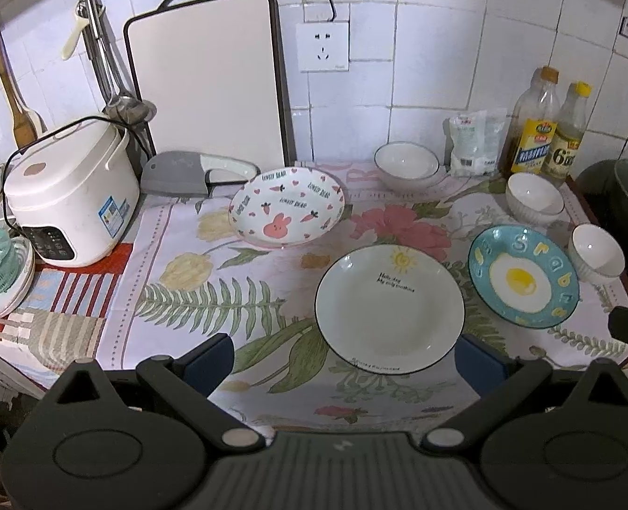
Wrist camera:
Which is the more distant of the spot at pixel x=255, y=207 and the spot at pixel x=464, y=420? Answer in a sentence.
The spot at pixel x=255, y=207 is farther.
The spot at pixel x=395, y=110: less than 350 mm from camera? (Y/N)
N
From this vantage point, how far off is the spot at pixel x=401, y=487? Tell me briefly.
46 mm.
From this vantage point, how far off is the spot at pixel x=535, y=265? Tell me briefly.
507 mm, roughly.
Less than 900 mm between the lens and the spot at pixel x=91, y=142? (Y/N)
Y
how far away is the spot at pixel x=401, y=487 from the spot at pixel x=535, y=265
Tell me briefly.
Straight line: 585 mm.
Looking at this photo, what's the depth of the spot at pixel x=66, y=84? Answer in a sentence.
The camera is 539 mm from the spot at pixel x=66, y=84.
